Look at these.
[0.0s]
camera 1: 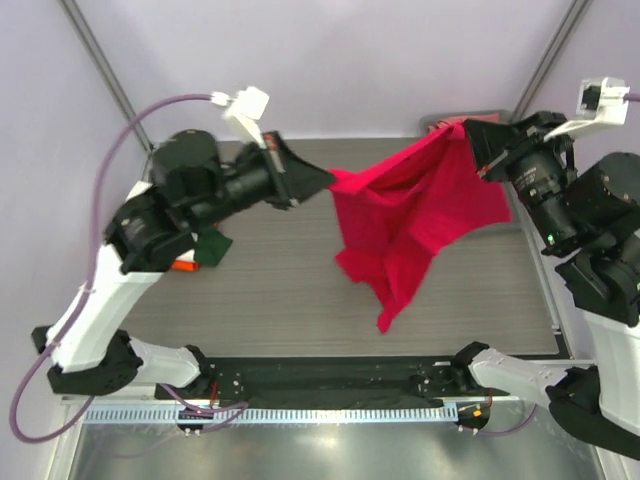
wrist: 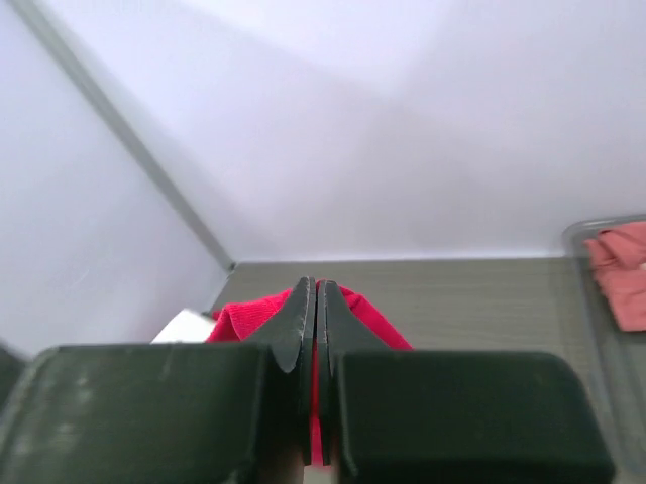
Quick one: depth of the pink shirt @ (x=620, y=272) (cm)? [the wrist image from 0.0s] From the look of it, the pink shirt @ (x=620, y=272) is 62.5cm from the camera.
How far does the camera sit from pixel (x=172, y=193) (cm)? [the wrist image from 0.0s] From where the picture was taken, pixel (x=172, y=193) is about 102.9cm away.
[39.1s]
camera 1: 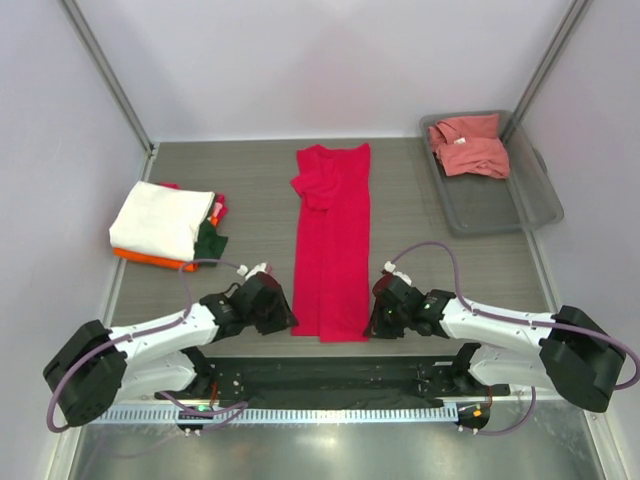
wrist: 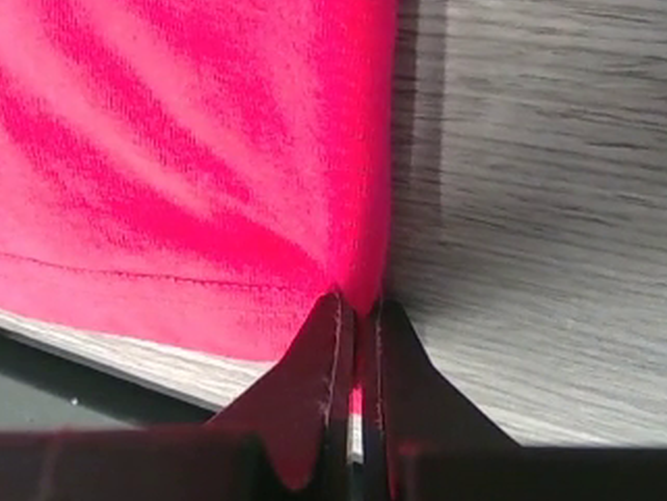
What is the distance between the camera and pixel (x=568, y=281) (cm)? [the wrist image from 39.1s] The camera is separated from pixel (x=568, y=281) by 12.6cm.
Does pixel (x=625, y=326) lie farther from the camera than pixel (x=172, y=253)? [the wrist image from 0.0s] no
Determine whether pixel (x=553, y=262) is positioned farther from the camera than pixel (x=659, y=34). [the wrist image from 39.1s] yes
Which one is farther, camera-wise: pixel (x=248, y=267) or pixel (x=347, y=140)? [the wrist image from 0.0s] Of pixel (x=248, y=267) and pixel (x=347, y=140), the camera is farther from pixel (x=248, y=267).
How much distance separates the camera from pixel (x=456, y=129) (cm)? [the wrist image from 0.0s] The camera sees pixel (x=456, y=129) at a depth of 66.0cm.
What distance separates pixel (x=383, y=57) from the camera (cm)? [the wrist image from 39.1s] Measured from the camera, pixel (x=383, y=57) is 11.6cm away.
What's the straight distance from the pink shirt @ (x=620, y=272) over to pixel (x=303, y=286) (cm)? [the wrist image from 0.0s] The real-world distance between the pink shirt @ (x=620, y=272) and pixel (x=303, y=286) is approximately 68.9cm.
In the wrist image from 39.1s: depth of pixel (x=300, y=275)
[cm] Seen from the camera, pixel (x=300, y=275) lies at a depth of 14.6cm.
